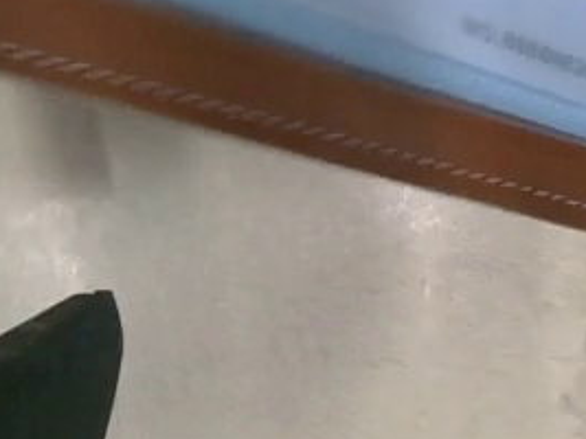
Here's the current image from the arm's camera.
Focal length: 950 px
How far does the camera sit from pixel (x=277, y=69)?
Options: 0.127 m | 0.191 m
0.127 m
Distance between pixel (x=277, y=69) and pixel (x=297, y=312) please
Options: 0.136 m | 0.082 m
0.082 m
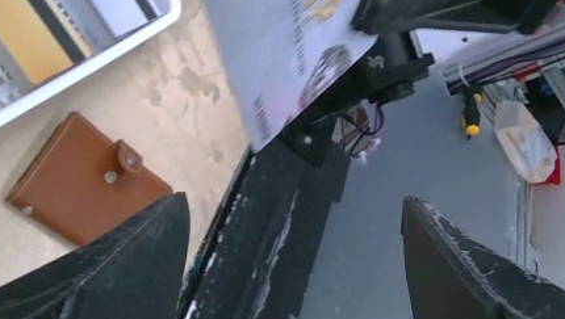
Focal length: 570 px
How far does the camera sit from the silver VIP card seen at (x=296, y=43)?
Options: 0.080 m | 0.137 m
0.137 m
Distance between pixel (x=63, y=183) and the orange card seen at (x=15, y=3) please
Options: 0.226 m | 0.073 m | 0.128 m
0.128 m
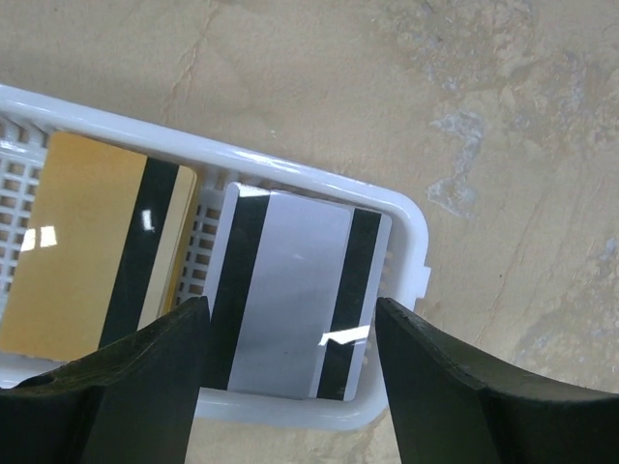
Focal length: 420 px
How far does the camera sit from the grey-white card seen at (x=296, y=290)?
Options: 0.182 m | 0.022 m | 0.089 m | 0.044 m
0.182 m
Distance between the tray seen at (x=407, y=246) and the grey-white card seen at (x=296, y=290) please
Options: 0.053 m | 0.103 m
0.053 m
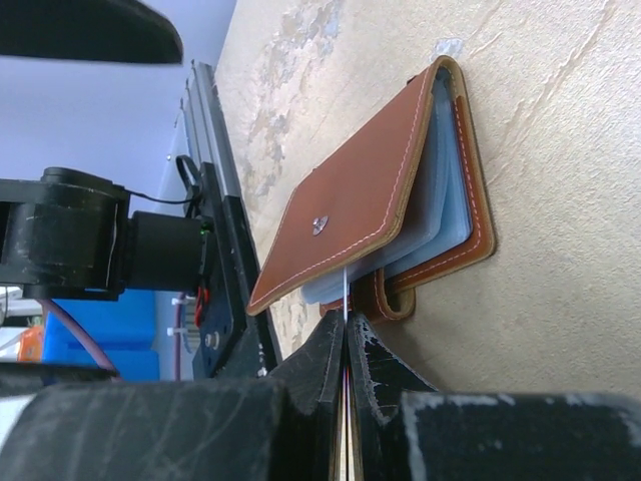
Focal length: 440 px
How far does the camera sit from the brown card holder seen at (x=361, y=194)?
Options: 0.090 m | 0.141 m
0.141 m
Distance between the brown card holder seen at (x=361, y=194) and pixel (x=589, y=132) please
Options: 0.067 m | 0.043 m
0.067 m
